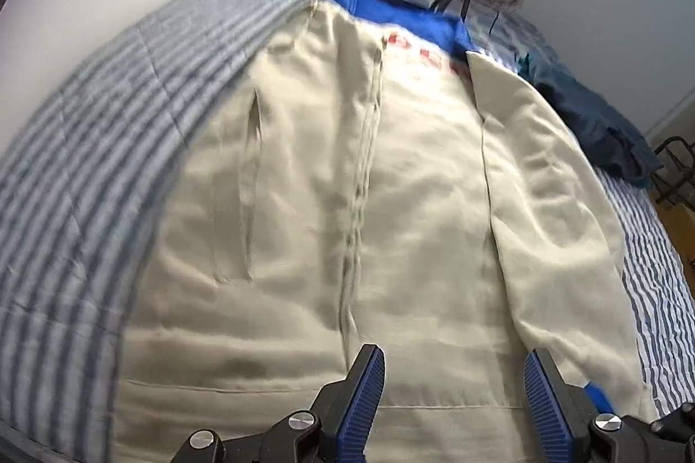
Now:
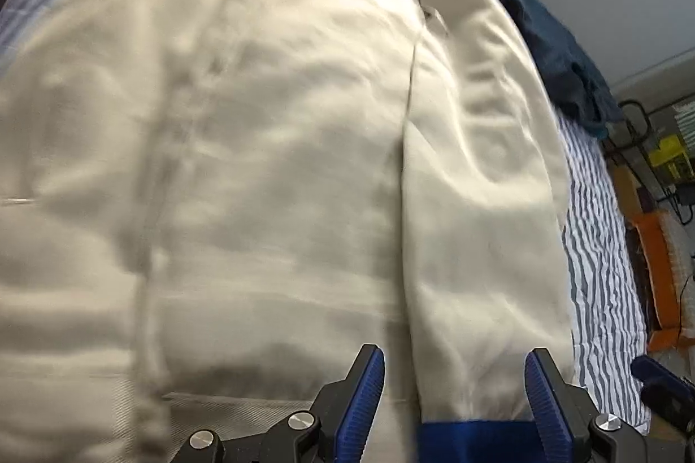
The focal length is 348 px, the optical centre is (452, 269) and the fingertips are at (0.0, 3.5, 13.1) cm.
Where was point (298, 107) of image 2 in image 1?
[417, 215]
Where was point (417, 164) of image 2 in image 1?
[506, 245]
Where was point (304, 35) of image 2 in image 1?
[406, 158]
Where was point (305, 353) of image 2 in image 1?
[454, 375]
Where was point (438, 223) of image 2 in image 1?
[529, 283]
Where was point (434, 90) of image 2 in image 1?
[505, 184]
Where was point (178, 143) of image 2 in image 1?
[350, 247]
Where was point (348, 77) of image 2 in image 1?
[444, 187]
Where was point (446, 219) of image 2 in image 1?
[534, 279]
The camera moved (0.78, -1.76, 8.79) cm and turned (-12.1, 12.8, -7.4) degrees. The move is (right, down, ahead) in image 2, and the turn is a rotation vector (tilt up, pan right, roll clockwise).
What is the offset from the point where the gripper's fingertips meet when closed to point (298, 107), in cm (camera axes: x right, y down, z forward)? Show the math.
In image 1: (417, 215)
Lens distortion: too large to triangulate
Depth ~ 16.7 cm
Right of the camera ~ -8.7 cm
Down from the camera ~ -9.1 cm
From the fingertips = (right, down, depth) - fingertips = (-8.7, -9.1, 16.7) - (0.0, 3.5, 13.1) = (-8.7, -12.6, 3.6) cm
If I closed now, would that point be between the fingertips? no
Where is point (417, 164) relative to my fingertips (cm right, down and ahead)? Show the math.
In image 1: (506, 245)
Lens distortion: too large to triangulate
Depth ~ 20.8 cm
Right of the camera ~ -2.2 cm
Down from the camera ~ -6.5 cm
From the fingertips = (right, down, depth) - fingertips = (-2.2, -6.5, 20.8) - (0.0, 3.5, 13.1) = (-2.2, -10.0, 7.7) cm
If I closed now, would that point be between the fingertips? no
